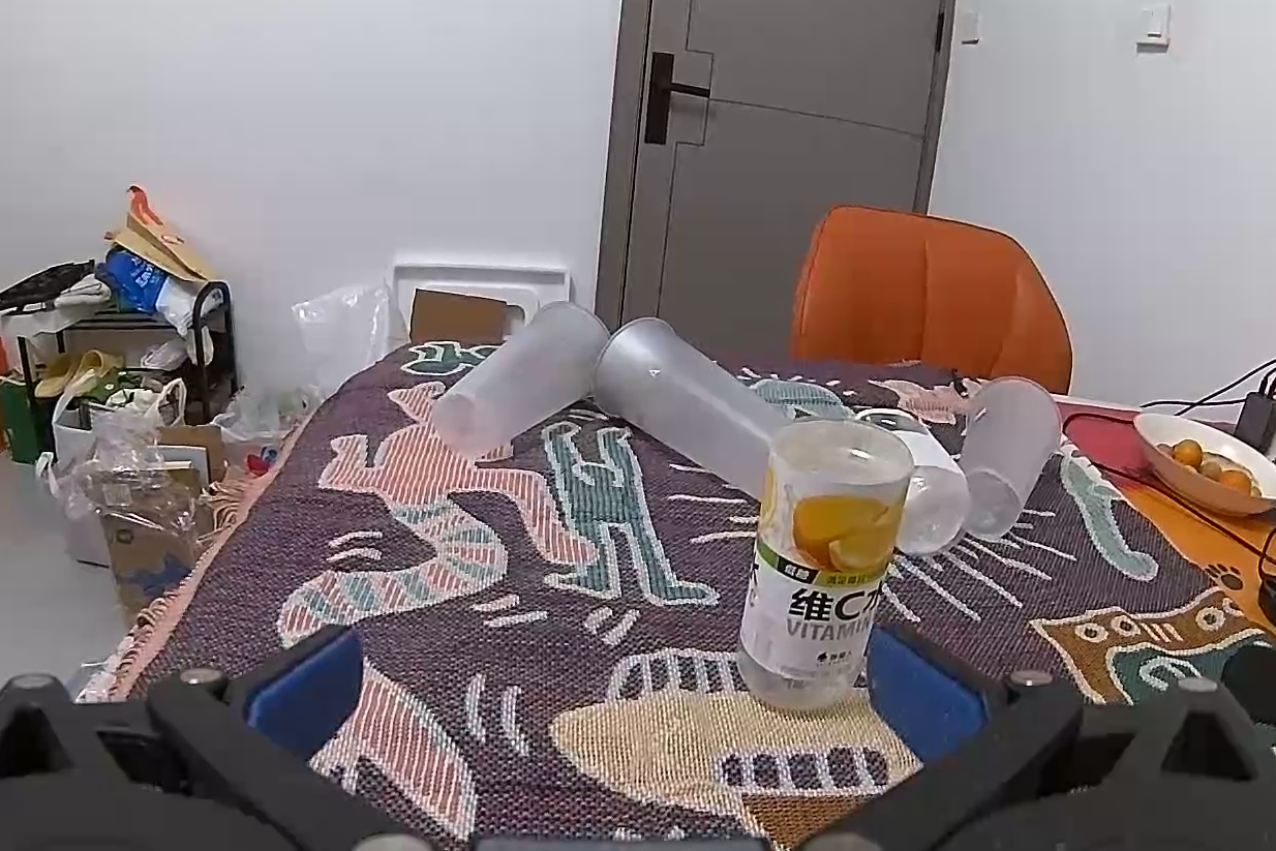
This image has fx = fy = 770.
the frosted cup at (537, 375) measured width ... 6.4 cm
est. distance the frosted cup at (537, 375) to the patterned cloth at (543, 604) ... 22.2 cm
